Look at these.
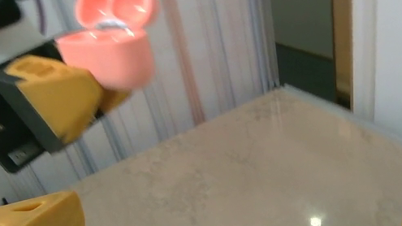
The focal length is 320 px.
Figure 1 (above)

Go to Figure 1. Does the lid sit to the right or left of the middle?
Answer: left
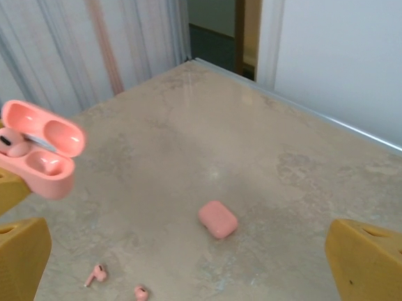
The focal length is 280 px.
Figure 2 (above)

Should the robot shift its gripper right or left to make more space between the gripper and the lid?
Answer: right
